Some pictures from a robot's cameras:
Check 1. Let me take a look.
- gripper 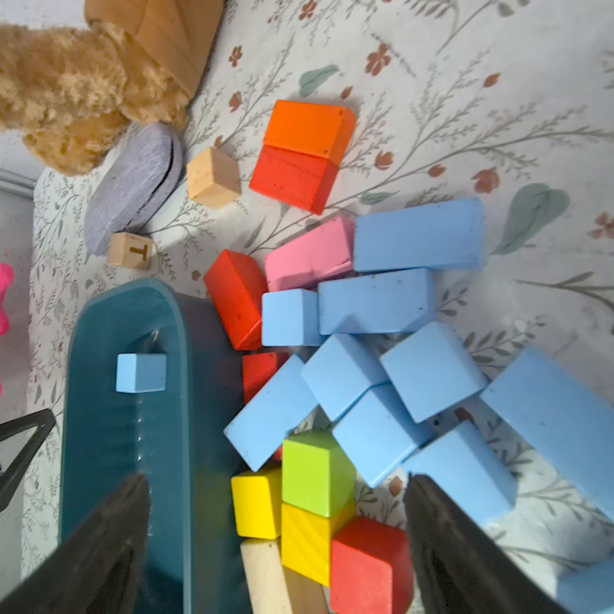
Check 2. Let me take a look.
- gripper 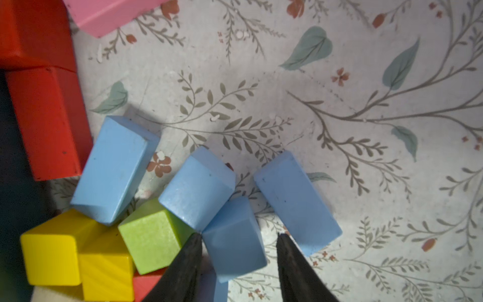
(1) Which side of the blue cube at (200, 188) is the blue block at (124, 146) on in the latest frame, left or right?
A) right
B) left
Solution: B) left
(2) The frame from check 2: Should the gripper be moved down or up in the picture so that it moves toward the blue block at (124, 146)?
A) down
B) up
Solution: B) up
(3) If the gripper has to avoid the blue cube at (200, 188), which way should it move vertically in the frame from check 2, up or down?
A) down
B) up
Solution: A) down
